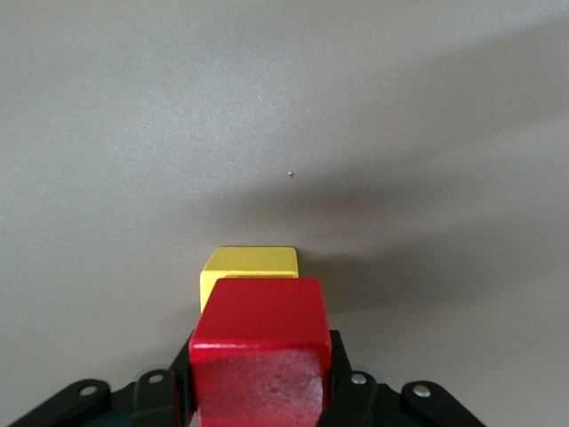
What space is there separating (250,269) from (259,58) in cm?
11.7

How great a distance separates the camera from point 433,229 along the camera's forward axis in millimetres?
214

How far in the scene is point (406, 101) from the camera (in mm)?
199

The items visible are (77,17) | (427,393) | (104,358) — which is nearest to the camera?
(427,393)

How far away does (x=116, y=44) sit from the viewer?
18.9 centimetres

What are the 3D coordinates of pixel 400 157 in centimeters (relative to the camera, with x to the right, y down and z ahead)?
(6.7, -3.5, 20.5)

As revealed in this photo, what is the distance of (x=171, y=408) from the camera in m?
0.09

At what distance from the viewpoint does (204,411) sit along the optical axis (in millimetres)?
124

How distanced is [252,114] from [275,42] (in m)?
0.04

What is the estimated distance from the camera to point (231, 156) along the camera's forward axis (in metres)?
0.20

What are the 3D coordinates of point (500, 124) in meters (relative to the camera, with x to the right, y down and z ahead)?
(0.127, -0.055, 0.202)

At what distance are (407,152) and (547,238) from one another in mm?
108

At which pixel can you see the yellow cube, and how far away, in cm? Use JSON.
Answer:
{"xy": [250, 264], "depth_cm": 17.8}

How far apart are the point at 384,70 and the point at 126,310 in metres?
0.21

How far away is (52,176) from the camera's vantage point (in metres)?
0.20

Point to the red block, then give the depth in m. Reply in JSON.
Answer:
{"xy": [258, 330], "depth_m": 0.123}

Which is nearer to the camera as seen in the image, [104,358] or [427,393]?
[427,393]

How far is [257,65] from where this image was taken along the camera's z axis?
0.19 meters

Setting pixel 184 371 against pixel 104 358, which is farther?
pixel 104 358
